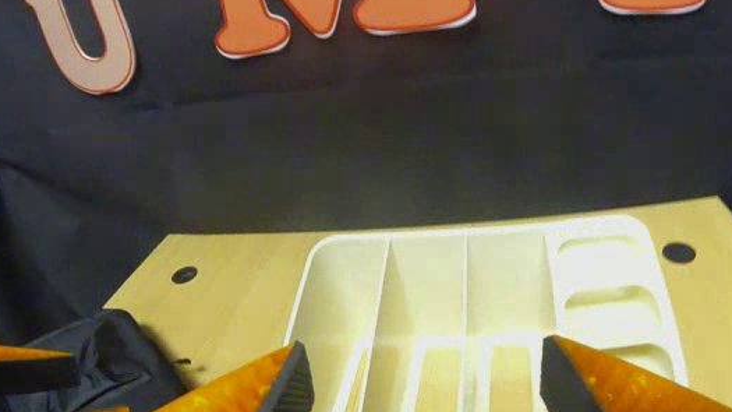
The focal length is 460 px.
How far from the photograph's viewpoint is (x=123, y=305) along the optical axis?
2.440ft

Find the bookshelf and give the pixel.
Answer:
(474, 326)

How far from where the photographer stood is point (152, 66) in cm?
60.1

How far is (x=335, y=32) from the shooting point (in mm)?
509

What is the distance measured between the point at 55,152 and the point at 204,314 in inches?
20.89

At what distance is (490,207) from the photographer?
2.141 ft

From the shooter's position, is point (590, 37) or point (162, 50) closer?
point (590, 37)

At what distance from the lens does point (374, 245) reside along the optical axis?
0.44m

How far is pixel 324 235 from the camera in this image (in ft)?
2.51

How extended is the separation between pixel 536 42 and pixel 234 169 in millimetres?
502

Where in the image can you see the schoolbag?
[119, 347]

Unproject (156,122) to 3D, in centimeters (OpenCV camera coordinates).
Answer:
(-35.1, -14.9, 67.4)

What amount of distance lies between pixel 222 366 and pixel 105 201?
1.707 ft

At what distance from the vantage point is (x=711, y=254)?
525 mm

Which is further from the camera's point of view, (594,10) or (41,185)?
(41,185)

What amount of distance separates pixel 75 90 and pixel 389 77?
581mm

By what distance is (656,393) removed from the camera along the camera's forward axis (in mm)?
94

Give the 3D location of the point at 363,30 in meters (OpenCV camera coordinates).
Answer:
(-0.006, -0.238, 0.499)
